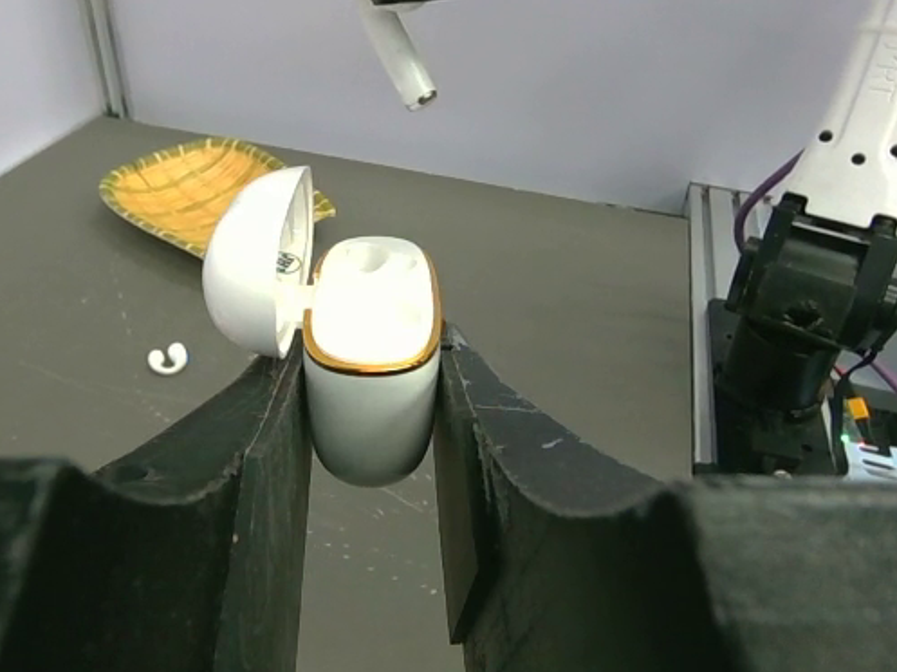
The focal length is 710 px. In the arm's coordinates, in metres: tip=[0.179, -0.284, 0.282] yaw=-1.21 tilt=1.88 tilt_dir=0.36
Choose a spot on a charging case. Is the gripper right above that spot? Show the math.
Charging case: at (369, 317)
Going straight down, the gripper lands at: (372, 341)
Error right in the image ≈ 0.000 m
Error up in the image ≈ -0.026 m (measured parallel to the ground, though from here the point appears above the landing spot)
Image right, in the arm's axes = (cos(yaw), sin(yaw)) = (cos(-1.21), sin(-1.21)) = (0.353, -0.936)
Image up, in the arm's axes = (-sin(yaw), cos(yaw)) = (0.936, 0.353)
Move = error right × image right + error up × image up = 0.000 × (0.353, -0.936) + (-0.026) × (0.936, 0.353) = (-0.024, -0.009) m
Target = tip + move = (0.179, -0.284) + (-0.024, -0.009) = (0.155, -0.293) m
Distance to move = √((-0.024)² + (-0.009)²) = 0.026 m
Lined up (within 0.02 m)? 0.026 ≥ 0.02, so no
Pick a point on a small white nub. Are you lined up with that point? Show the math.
Small white nub: at (175, 349)
Going straight down, the gripper lands at: (372, 341)
Error right in the image ≈ -0.156 m
Error up in the image ≈ 0.284 m
Image right, in the arm's axes = (cos(yaw), sin(yaw)) = (cos(-1.21), sin(-1.21)) = (0.353, -0.936)
Image up, in the arm's axes = (-sin(yaw), cos(yaw)) = (0.936, 0.353)
Move = error right × image right + error up × image up = -0.156 × (0.353, -0.936) + 0.284 × (0.936, 0.353) = (0.211, 0.246) m
Target = tip + move = (0.179, -0.284) + (0.211, 0.246) = (0.390, -0.038) m
Distance to move = √(0.211² + 0.246²) = 0.324 m
Lined up (within 0.02 m)? 0.324 ≥ 0.02, so no
